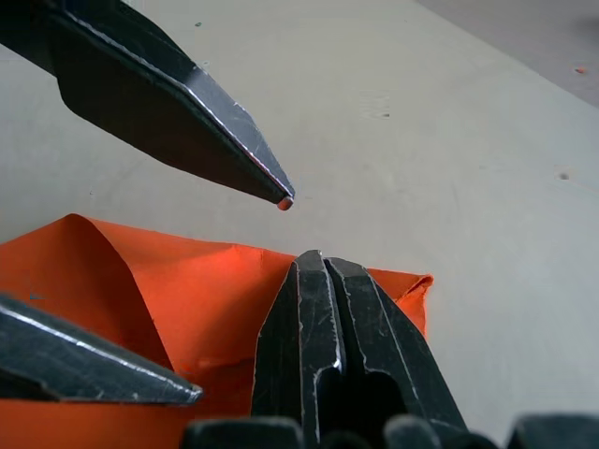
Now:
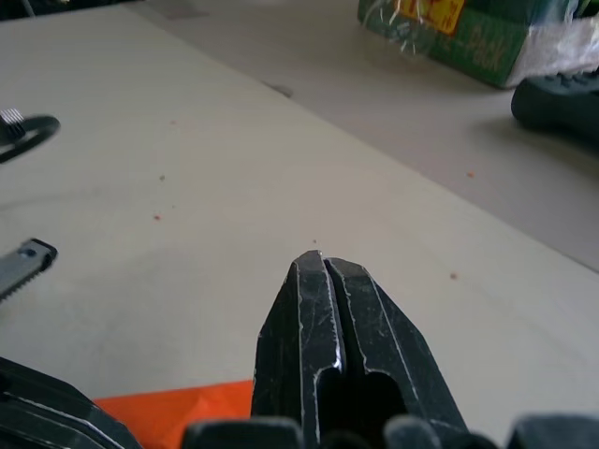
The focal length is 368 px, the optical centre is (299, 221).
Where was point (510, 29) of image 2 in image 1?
out of view
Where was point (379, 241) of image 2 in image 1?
[467, 137]
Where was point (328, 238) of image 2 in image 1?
[405, 124]
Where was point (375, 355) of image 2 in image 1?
on the gripper
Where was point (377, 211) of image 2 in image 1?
[465, 105]
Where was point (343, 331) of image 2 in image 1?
on the gripper
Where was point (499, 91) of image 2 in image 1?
out of view
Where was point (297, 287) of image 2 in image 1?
on the gripper
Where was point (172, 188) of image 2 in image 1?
[215, 46]
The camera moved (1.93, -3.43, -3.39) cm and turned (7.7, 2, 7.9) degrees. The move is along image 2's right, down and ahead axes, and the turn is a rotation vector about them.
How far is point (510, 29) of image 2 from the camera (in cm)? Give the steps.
Match in image 1: out of view, so can't triangulate
Depth ≈ 30.4 cm
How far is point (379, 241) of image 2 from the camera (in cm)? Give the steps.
Match in image 1: (467, 137)
Lens distortion: small
Corrected for the turn = (467, 137) rotated by (-7.7, -2, -7.9) degrees = (439, 168)
Shift in y = 168 - 241 = -73 px
Pixels from centre = 168 - 221 = -53 px
Depth = (focal length × move down - pixels from centre × move ahead) / shift = (368 × (-3.43) - (-53) × (-3.39)) / (-73) = (-1262.24 - 179.67) / (-73) = -1441.91 / (-73) = 19.8 cm
